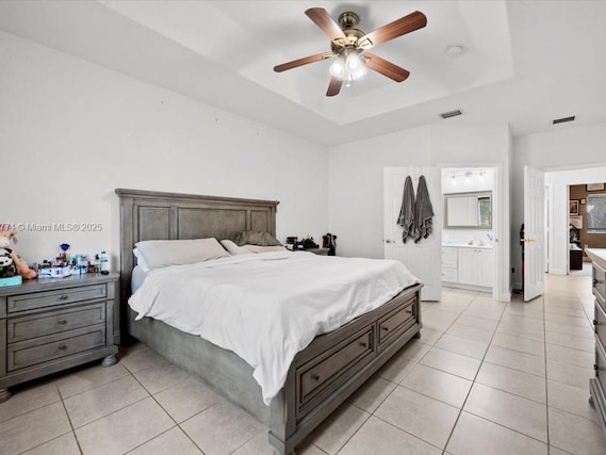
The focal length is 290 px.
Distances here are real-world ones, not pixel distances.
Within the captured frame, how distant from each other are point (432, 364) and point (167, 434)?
2013 millimetres

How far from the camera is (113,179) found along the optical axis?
290 cm

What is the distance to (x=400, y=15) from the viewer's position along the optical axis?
255 centimetres

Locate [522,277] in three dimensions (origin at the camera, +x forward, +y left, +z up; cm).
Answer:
(478, -368, -84)

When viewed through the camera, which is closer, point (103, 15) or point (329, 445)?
point (329, 445)

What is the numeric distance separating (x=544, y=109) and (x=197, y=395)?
5.09 m

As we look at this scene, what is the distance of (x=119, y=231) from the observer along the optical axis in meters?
2.91

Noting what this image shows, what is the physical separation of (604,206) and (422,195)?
8.08m

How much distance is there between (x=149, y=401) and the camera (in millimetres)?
1962

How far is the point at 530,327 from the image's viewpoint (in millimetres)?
3217

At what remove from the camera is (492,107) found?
3.73 meters

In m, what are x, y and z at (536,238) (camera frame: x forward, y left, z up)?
(4.52, -3.70, -0.17)

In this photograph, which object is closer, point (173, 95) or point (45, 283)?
point (45, 283)

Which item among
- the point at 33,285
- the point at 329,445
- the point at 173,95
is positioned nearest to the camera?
the point at 329,445

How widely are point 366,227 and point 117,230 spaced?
3801 millimetres

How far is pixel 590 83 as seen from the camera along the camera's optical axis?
309 cm

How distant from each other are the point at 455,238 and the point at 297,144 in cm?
351

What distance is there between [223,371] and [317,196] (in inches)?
158

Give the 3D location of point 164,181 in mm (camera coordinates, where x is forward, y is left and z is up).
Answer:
(3266, 1556, 515)

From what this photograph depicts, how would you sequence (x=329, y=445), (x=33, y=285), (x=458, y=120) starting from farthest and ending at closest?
1. (x=458, y=120)
2. (x=33, y=285)
3. (x=329, y=445)

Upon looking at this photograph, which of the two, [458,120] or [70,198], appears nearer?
[70,198]

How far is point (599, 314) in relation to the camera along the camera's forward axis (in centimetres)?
171

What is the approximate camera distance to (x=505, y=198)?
4279 millimetres
